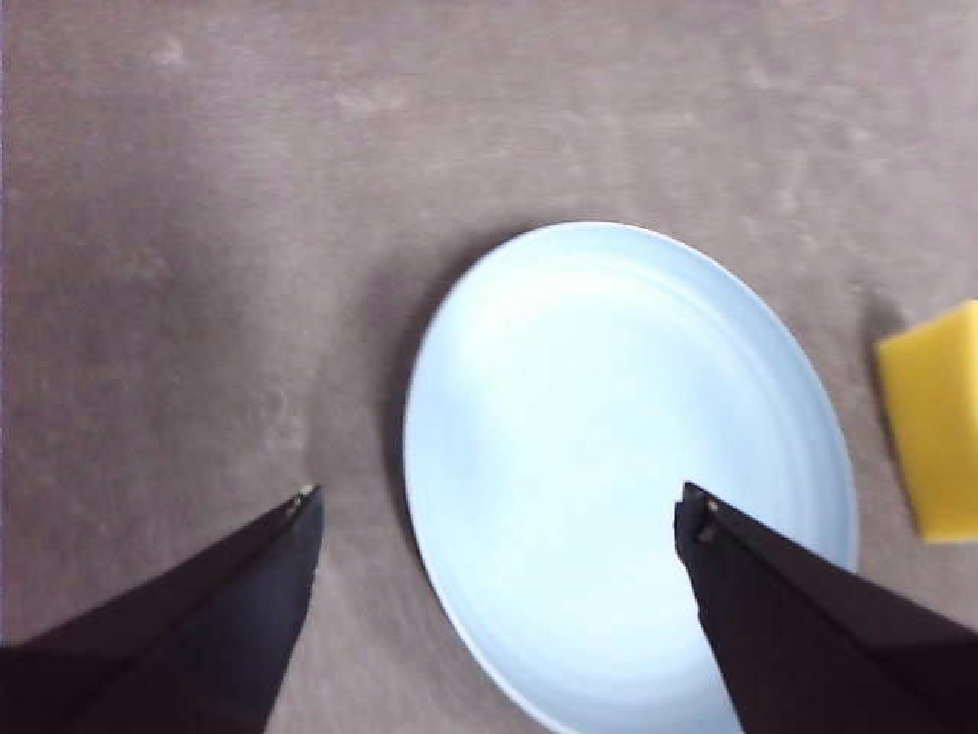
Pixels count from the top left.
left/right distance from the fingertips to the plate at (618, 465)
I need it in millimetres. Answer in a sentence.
I need to move sideways to line up with the plate at (618, 465), and the move is 50 millimetres to the right.

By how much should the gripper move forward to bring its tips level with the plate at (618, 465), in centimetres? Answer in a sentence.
For the fingertips to be even with the plate at (618, 465), the arm must advance 14.7 centimetres.

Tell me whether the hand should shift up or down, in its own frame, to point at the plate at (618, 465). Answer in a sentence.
To aim directly at the plate at (618, 465), the end effector must shift, in its own frame, down.

